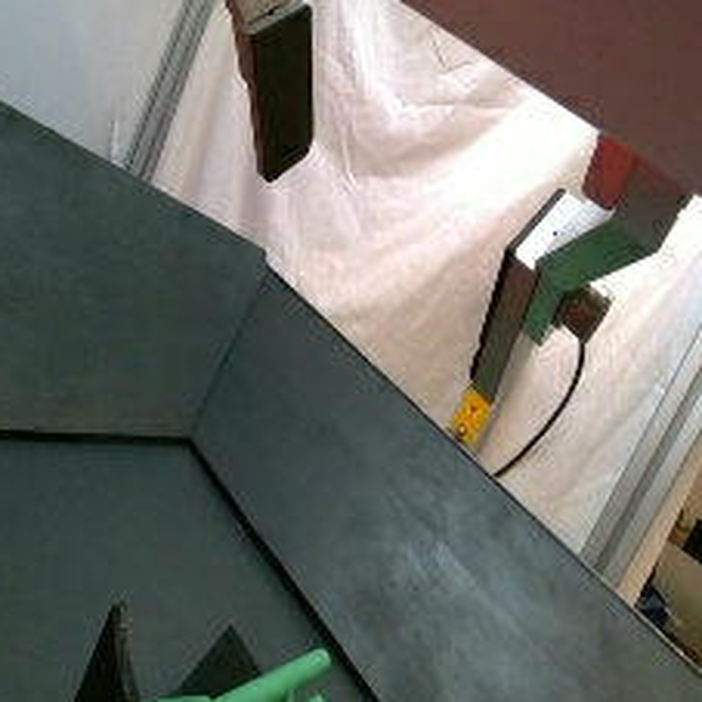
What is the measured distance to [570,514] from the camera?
0.541m

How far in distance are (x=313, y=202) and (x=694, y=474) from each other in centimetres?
55.6

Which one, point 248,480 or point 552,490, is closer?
point 248,480

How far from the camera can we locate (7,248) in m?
0.383

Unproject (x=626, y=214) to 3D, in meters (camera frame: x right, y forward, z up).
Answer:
(0.051, 0.089, 0.019)

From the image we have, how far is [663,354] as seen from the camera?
51.4cm

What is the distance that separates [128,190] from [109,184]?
0.82 inches

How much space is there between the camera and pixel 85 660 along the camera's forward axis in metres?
0.279

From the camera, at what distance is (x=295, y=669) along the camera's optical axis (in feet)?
0.850

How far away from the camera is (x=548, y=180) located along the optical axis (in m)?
0.566

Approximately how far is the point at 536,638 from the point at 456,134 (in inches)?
18.85

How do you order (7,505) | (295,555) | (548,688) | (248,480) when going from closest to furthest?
1. (7,505)
2. (548,688)
3. (295,555)
4. (248,480)

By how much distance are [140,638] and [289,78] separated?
0.951 feet

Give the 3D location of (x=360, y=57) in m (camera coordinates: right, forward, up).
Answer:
(0.014, 0.739, 0.339)

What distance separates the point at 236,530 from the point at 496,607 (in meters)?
0.244

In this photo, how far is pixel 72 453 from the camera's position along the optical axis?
0.405 m

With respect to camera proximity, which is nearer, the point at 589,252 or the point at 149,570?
the point at 589,252

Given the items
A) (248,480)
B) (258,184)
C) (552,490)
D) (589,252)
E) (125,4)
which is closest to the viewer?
(589,252)

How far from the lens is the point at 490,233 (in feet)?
1.950

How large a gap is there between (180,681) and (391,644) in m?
0.177

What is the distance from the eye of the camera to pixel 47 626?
0.281m

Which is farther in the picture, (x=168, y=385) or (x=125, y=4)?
(x=125, y=4)

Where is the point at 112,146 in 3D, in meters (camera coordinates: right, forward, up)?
(-0.479, 0.961, 0.309)
